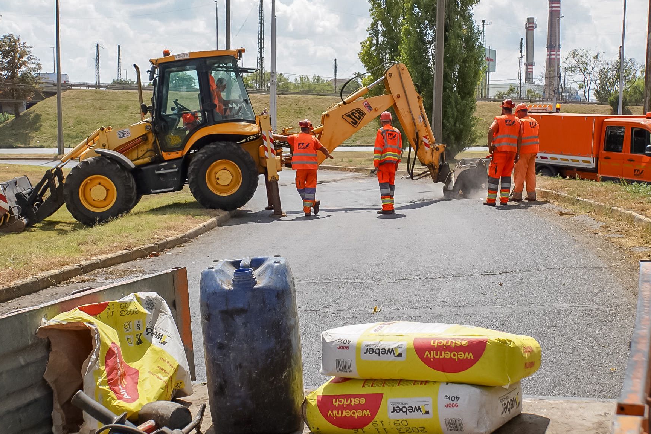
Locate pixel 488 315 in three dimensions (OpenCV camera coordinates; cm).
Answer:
(148, 89, 656)

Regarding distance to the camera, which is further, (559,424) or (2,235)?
(2,235)

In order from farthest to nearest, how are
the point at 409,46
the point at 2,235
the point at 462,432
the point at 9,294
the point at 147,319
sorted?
the point at 409,46, the point at 2,235, the point at 9,294, the point at 147,319, the point at 462,432

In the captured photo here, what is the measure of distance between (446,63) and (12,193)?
20.2 metres

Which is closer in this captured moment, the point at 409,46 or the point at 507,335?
the point at 507,335

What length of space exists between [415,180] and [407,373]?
15.5 meters

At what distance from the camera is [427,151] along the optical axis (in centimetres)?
1609

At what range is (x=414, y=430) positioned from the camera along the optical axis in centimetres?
382

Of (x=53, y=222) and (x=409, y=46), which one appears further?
(x=409, y=46)

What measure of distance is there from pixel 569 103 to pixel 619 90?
101 ft

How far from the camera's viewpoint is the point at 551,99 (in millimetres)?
75842

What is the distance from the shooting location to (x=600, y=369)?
16.7ft

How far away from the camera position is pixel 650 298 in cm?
293

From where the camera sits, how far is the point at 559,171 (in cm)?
1956

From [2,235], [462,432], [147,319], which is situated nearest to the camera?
[462,432]

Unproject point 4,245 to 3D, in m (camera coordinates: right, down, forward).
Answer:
(-4.86, 0.44, 10.80)

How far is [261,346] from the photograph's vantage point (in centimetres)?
396

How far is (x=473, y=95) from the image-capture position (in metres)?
29.9

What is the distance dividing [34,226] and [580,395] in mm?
11687

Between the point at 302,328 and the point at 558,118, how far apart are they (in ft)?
48.6

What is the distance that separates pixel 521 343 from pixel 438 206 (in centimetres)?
1097

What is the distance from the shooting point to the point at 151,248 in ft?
34.2

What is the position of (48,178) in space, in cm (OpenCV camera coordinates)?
(-529, -74, 1363)
